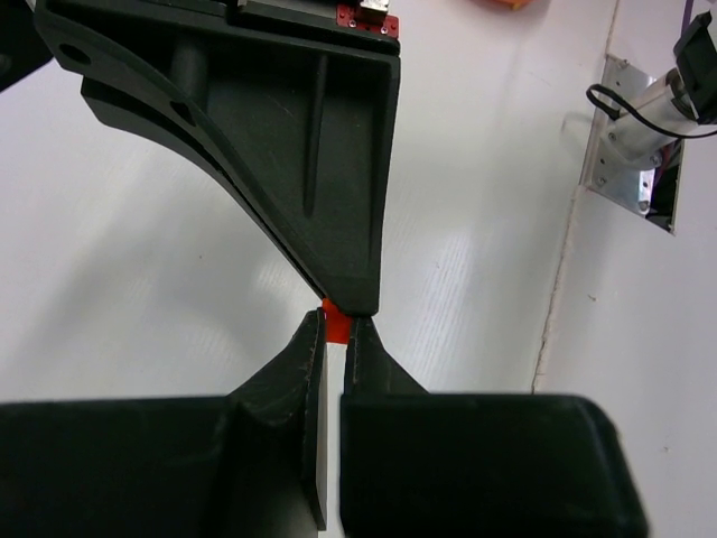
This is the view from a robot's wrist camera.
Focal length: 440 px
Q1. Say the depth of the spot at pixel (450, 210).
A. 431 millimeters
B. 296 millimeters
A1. A

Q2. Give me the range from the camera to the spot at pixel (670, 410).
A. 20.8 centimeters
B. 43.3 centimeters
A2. B

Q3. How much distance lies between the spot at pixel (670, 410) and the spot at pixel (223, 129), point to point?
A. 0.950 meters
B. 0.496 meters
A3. B

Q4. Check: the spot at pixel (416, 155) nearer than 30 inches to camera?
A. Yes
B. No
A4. A

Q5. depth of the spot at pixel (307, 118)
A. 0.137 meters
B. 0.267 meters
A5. A

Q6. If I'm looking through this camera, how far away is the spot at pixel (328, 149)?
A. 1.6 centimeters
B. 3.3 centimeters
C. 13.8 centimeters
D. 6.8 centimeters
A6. C

